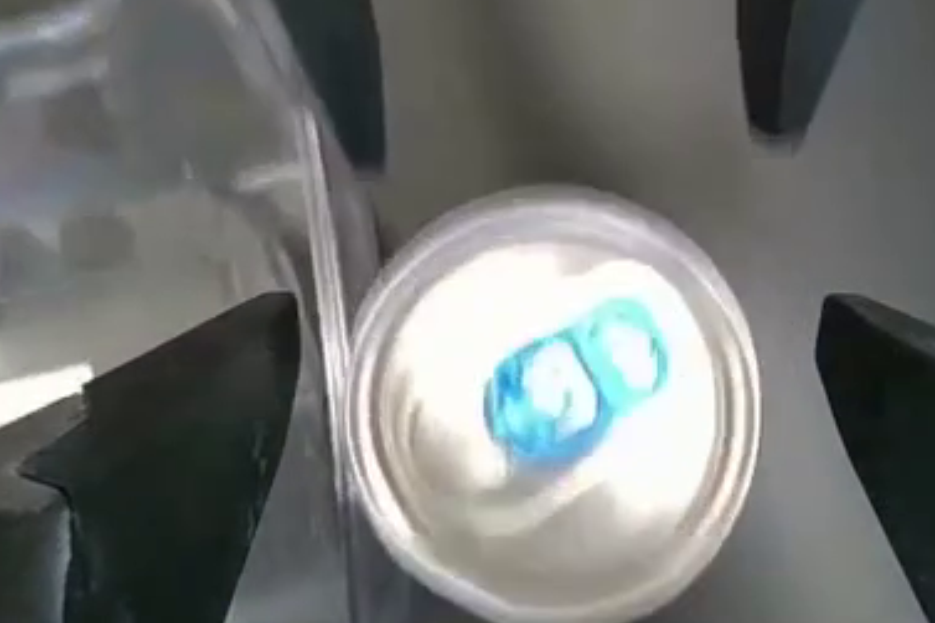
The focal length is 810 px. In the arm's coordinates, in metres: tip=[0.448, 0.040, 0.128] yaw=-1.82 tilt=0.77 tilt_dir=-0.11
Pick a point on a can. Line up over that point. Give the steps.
Can: pixel (546, 400)
Where the gripper would land: (560, 330)
Error right in the image ≈ -0.002 m
Error up in the image ≈ -0.010 m
Image right, in the arm's axes = (cos(yaw), sin(yaw)) = (cos(-1.82), sin(-1.82)) = (-0.247, -0.969)
Image up, in the arm's axes = (-sin(yaw), cos(yaw)) = (0.969, -0.247)
Move = error right * image right + error up * image up = -0.002 * (-0.247, -0.969) + (-0.010) * (0.969, -0.247) = (-0.009, 0.004) m
Target = tip + move = (0.448, 0.040) + (-0.009, 0.004) = (0.439, 0.044) m
Distance to move = sqrt((-0.009)^2 + 0.004^2) = 0.010 m
Lined up already (within 0.02 m)? 0.010 < 0.02, so yes
